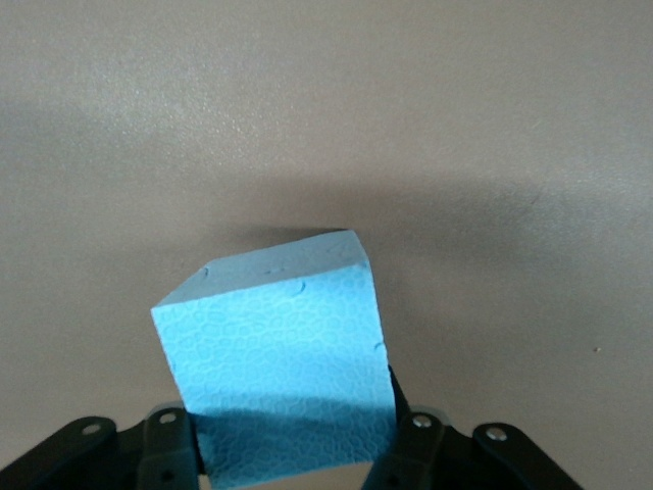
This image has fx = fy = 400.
Give me the range from the camera to the point at column 259, row 405. (in millimetres) Answer: The point at column 259, row 405 is at a depth of 116mm.
Can you tell how far the point at column 413, row 385 is from the camera in millimetres? Answer: The z-distance from the camera to the point at column 413, row 385 is 176mm.
I'm checking: the blue block at column 281, row 357 further than 200mm from the camera? Answer: no
